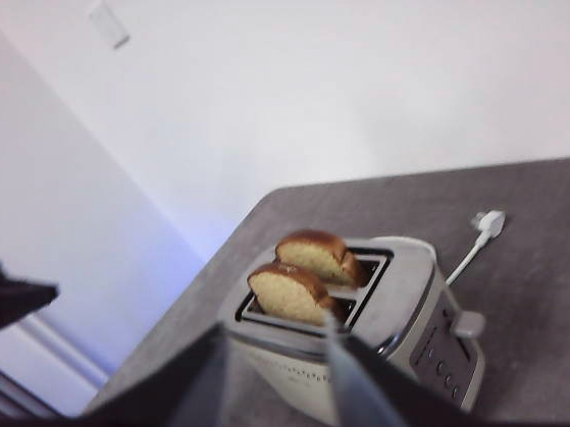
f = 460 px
Where, left or right, would the toaster be in a top-bottom flipped copy of the picture?
Right
Mirror this picture across its vertical midline: is the grey lever now right or left of centre?
Left
Going by the picture, should the grey lever be shifted left or right to make it less off-centre?
Left
